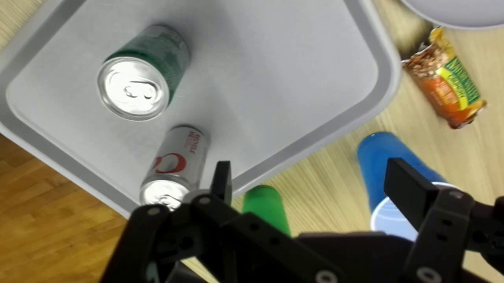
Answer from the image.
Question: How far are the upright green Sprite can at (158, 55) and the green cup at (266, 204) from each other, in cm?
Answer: 24

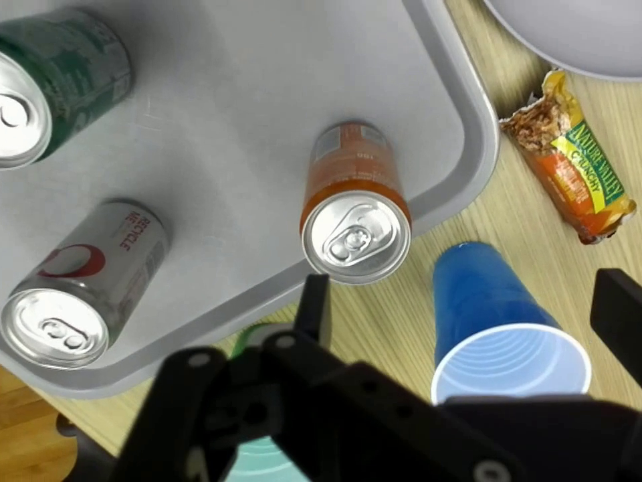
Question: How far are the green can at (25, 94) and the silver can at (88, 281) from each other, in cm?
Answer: 10

